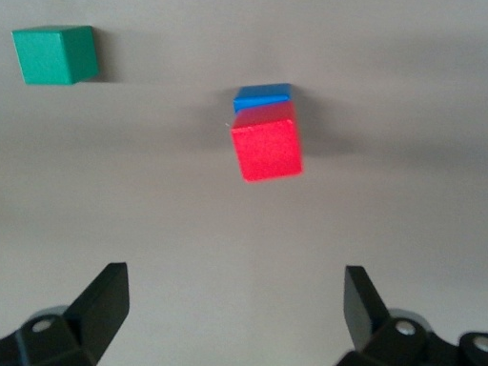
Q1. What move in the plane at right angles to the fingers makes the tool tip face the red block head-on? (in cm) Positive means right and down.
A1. +1.3, -5.4

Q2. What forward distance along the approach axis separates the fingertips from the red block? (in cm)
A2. 11.9

